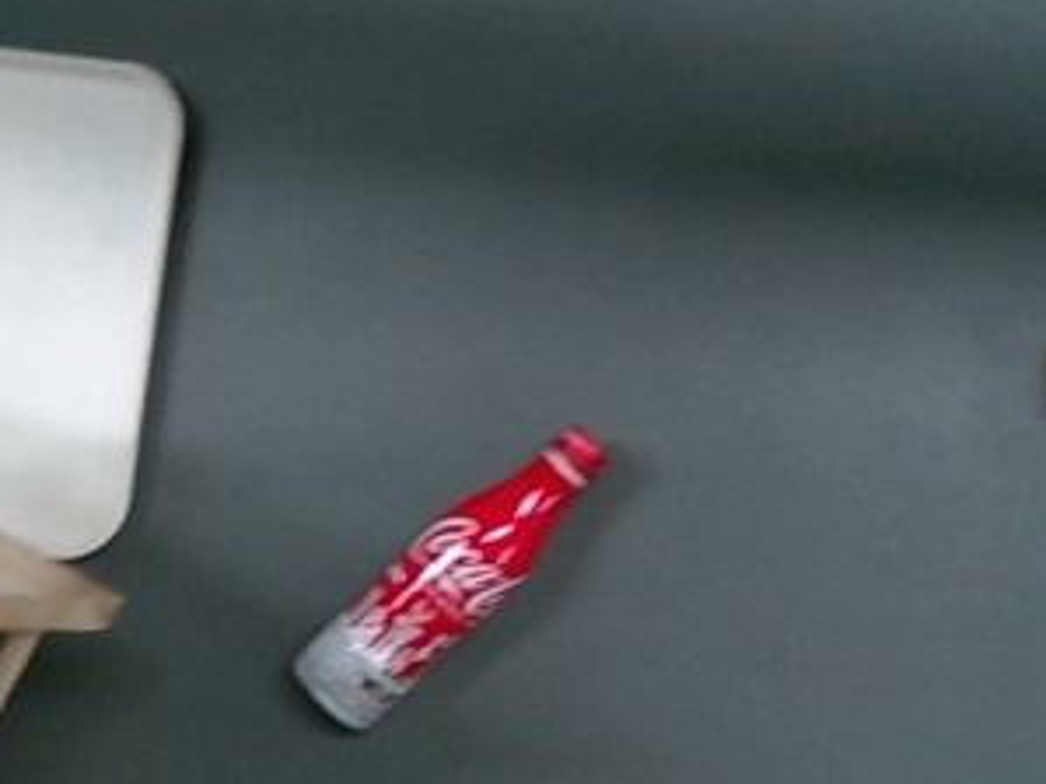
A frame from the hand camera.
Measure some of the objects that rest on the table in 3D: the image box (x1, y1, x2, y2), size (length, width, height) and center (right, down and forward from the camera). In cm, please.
- red Coca-Cola bottle: [294, 427, 605, 732]; [19.0, 5.0, 4.7]; [-3.1, 9.3, 69.8] cm

